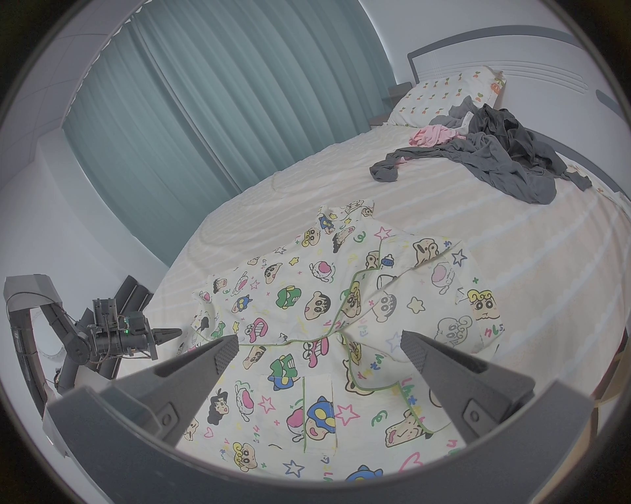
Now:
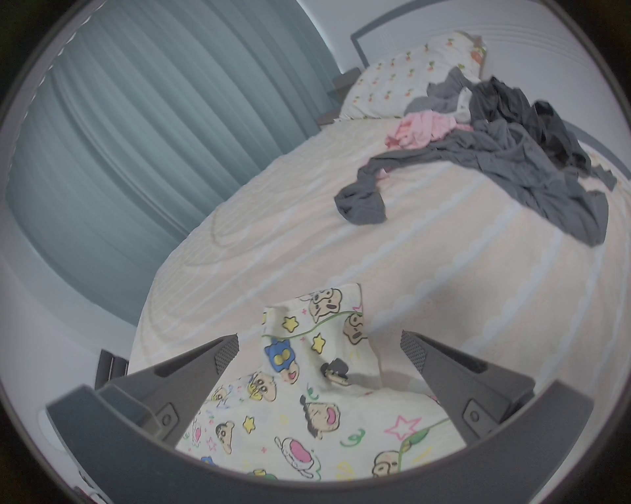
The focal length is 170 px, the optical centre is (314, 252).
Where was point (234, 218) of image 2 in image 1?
[293, 178]
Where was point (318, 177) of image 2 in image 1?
[362, 158]
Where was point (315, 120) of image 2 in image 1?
[368, 120]
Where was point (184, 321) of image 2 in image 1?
[244, 232]
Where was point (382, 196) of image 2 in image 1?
[398, 170]
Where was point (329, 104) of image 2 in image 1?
[382, 109]
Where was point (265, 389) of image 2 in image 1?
[313, 238]
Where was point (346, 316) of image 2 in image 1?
[364, 207]
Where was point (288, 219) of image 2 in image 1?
[338, 178]
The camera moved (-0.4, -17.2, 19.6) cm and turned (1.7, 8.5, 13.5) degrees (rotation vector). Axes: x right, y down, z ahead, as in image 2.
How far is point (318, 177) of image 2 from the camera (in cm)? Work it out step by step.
Same point in image 1: (362, 158)
Lens distortion: too large to triangulate
Depth ~ 44.6 cm
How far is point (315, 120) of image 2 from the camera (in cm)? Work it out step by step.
Same point in image 1: (368, 120)
Lens distortion: too large to triangulate
Depth ~ 111.5 cm
